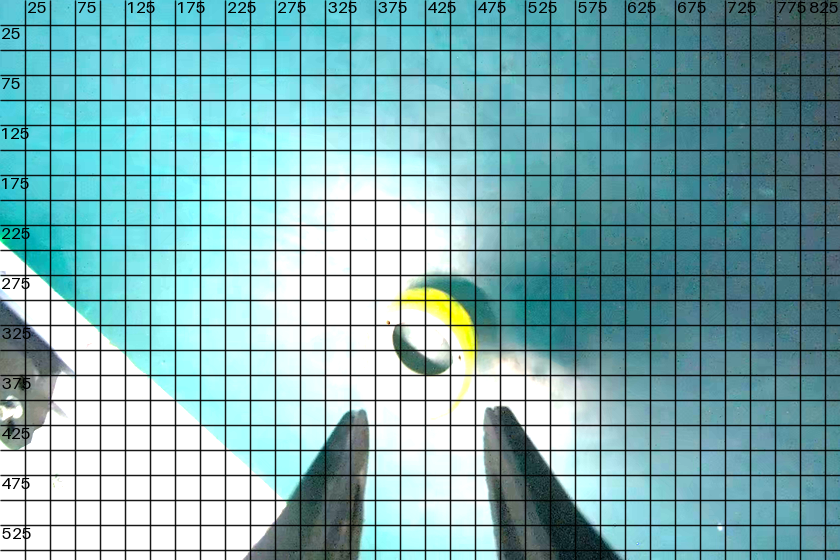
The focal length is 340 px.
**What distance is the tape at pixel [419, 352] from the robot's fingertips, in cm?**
around 4.3 cm

